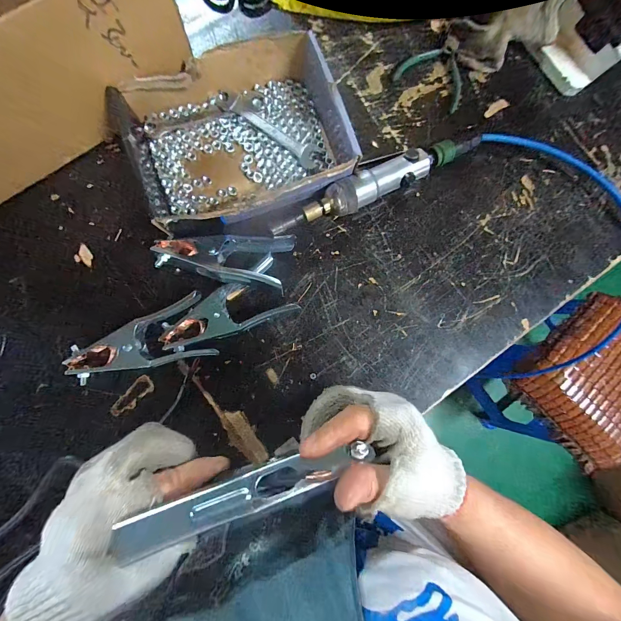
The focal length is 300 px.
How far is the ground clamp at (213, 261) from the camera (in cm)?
37.2
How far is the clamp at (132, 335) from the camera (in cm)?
35.9
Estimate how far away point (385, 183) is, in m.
0.369
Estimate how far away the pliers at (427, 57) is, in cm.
42.3
